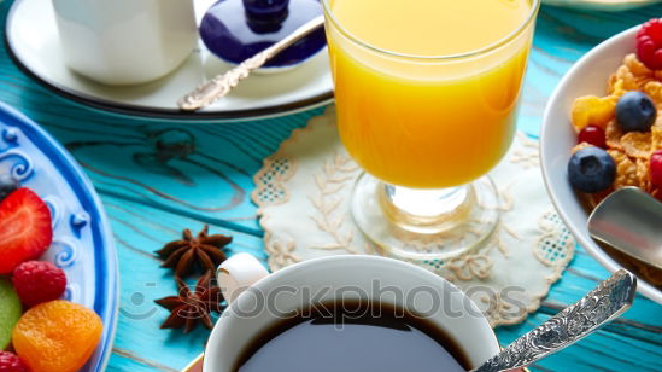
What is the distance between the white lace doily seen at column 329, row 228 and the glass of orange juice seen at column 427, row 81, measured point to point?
about 8.5 cm
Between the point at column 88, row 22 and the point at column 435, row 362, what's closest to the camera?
the point at column 435, row 362
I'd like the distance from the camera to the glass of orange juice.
about 57.0 cm
